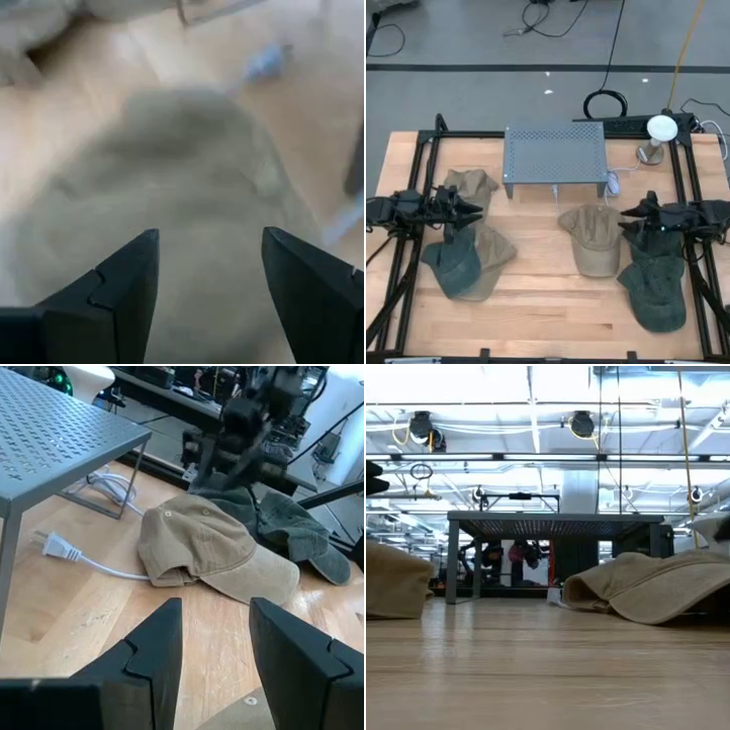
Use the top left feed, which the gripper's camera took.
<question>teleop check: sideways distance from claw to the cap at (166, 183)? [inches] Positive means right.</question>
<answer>-0.7</answer>
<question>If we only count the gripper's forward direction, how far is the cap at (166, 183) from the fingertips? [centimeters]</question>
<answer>10.0</answer>
